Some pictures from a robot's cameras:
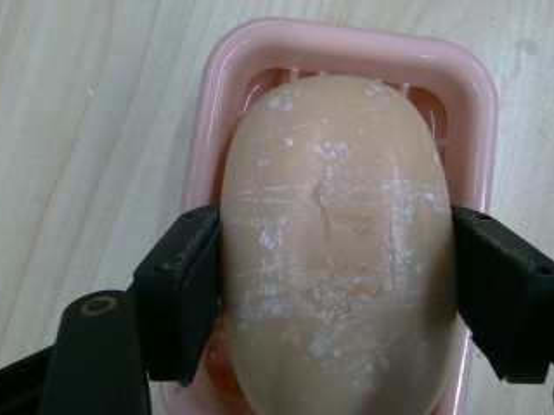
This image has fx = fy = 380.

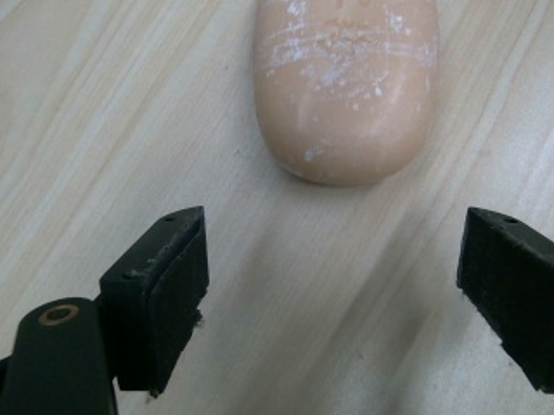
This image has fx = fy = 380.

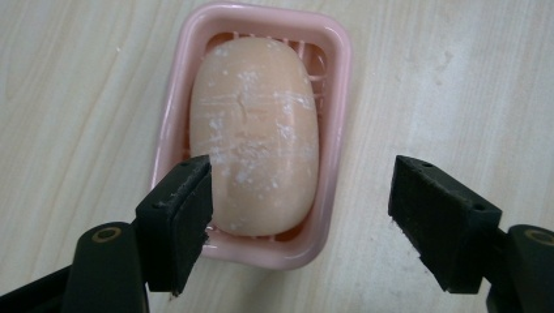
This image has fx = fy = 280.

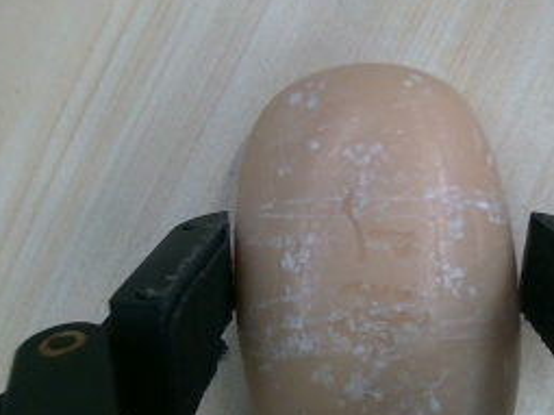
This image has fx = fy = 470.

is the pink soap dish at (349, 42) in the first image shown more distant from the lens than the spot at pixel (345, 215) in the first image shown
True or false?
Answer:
true
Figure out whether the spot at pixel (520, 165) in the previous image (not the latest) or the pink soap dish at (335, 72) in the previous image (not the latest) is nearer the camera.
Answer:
the pink soap dish at (335, 72) in the previous image (not the latest)
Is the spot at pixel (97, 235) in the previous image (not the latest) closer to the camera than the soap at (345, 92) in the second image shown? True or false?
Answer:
true
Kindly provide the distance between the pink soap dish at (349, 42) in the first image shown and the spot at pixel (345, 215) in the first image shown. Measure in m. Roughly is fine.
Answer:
0.06 m
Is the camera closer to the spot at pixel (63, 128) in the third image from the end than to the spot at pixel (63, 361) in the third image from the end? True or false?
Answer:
false
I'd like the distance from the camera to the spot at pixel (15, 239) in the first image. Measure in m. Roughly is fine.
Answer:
0.14 m
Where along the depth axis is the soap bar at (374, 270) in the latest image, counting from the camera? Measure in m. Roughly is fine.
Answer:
0.07 m
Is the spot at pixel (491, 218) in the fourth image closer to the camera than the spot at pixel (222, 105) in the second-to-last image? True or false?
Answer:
true
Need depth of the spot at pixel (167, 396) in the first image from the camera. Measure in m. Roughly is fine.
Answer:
0.10 m
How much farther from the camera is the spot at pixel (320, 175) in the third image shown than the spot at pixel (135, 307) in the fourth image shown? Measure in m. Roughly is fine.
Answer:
0.06 m
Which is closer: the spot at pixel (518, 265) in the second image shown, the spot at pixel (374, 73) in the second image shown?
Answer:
the spot at pixel (518, 265) in the second image shown
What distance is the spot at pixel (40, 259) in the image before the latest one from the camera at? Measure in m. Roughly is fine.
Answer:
0.16 m
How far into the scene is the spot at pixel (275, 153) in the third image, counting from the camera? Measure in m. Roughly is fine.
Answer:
0.12 m
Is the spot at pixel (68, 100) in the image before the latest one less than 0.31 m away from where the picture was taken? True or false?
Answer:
true
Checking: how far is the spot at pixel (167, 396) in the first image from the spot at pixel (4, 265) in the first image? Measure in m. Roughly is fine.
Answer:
0.09 m
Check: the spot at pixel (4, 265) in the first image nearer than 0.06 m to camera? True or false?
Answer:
false
